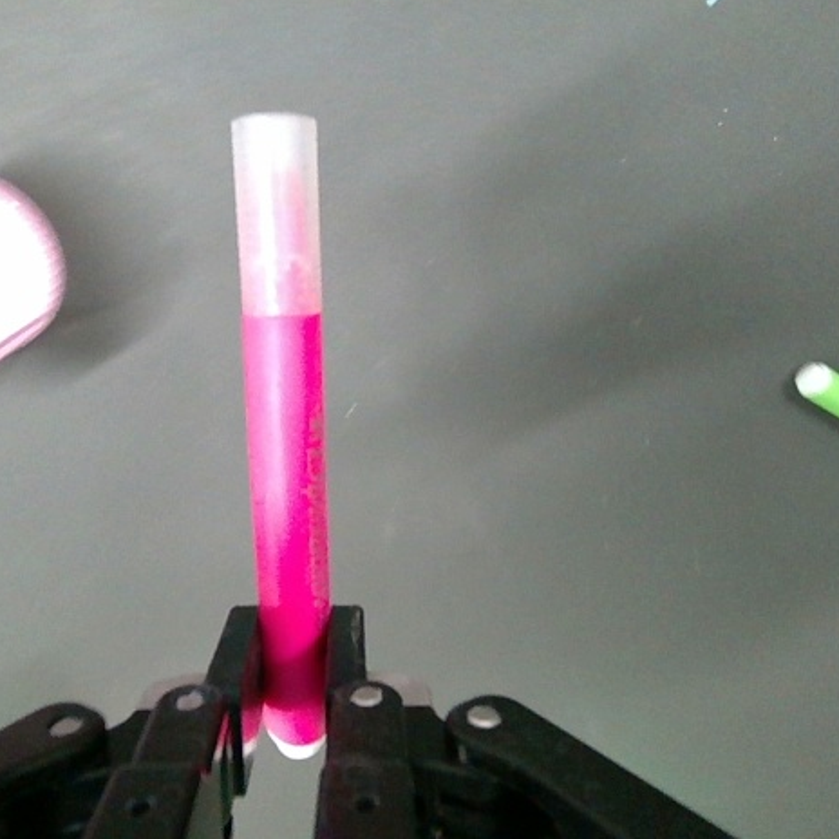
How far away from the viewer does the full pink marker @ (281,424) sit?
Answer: 5.4 inches
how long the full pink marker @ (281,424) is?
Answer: 5.2 inches
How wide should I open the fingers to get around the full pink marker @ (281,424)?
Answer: 0.6 inches
